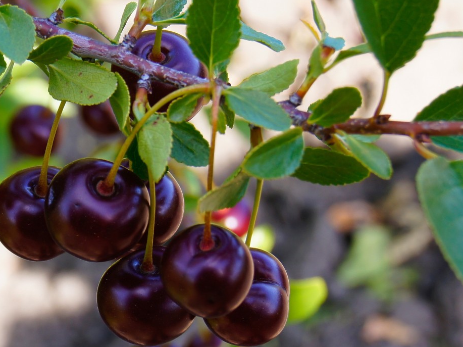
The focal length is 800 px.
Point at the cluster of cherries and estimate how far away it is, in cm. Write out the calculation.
Pixel: (124, 236)
Edges: (12, 136), (272, 338)
Span in the image = √((272 − 12)² + (338 − 136)²) = 329 px
Actual span ≈ 6.5 cm
Depth = focal length × actual span ÷ span in the image = 800 × 6.5 ÷ 329 = 15.8 cm
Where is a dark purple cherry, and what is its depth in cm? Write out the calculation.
Pixel: (95, 210)
Edges: (48, 190), (144, 231)
Span in the image = √((144 − 48)² + (231 − 190)²) = 104 px
Actual span ≈ 2.0 cm
Depth = focal length × actual span ÷ span in the image = 800 × 2.0 ÷ 104 = 15.4 cm
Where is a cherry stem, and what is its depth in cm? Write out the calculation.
Pixel: (210, 174)
Edges: (206, 250), (215, 84)
Span in the image = √((215 − 206)² + (250 − 84)²) = 166 px
Actual span ≈ 3.1 cm
Depth = focal length × actual span ÷ span in the image = 800 × 3.1 ÷ 166 = 14.9 cm
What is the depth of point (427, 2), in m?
0.146
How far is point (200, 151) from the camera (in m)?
0.162
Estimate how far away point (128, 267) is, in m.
0.159
